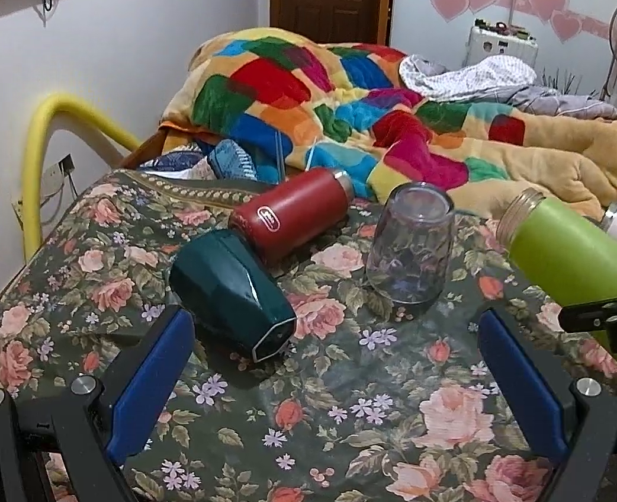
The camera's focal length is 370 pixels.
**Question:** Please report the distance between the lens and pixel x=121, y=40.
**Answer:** 114.8cm

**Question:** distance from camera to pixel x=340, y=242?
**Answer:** 35.4cm

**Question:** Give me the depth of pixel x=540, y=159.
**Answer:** 58.2cm

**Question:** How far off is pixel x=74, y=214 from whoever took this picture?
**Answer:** 45.3cm

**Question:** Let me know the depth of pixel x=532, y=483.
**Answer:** 17.6cm

